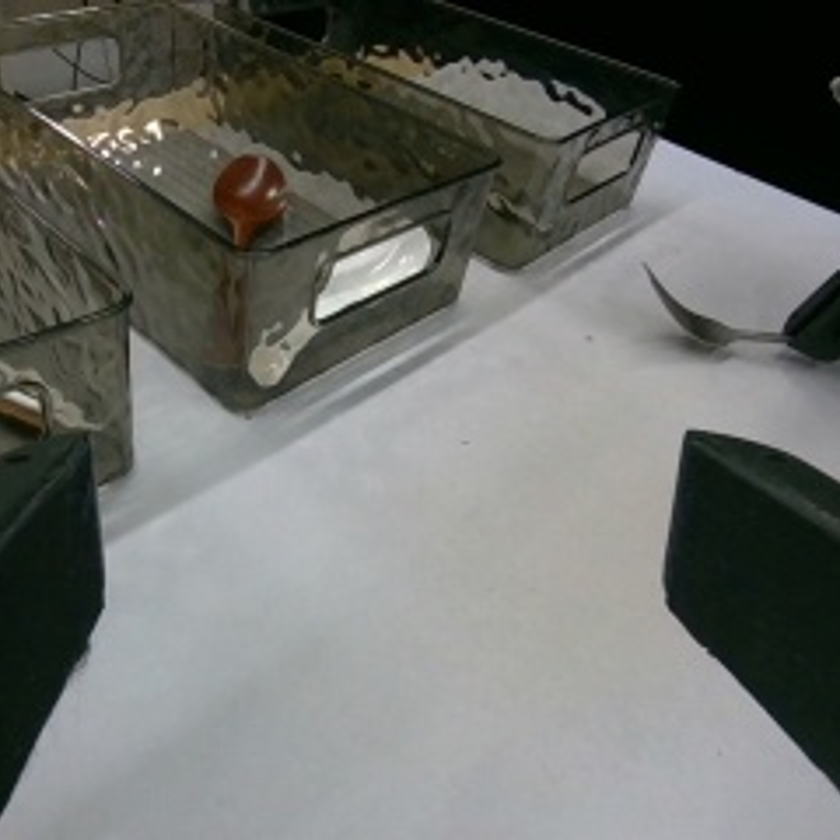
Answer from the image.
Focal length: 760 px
> Which is closest to the camera between the smoky plastic bin located at (106, 99) and the spoon located at (250, 180)?
[a] the spoon [b] the smoky plastic bin
[a]
> Find the true width of the spoon located at (250, 180).
[a] 15.7 cm [b] 4.0 cm [c] 7.9 cm [d] 2.1 cm
[b]
> Let me check the distance from the fork located at (708, 330) to the smoky plastic bin located at (106, 99).
[a] 53.5 cm [b] 109.3 cm [c] 76.5 cm [d] 37.4 cm
[d]
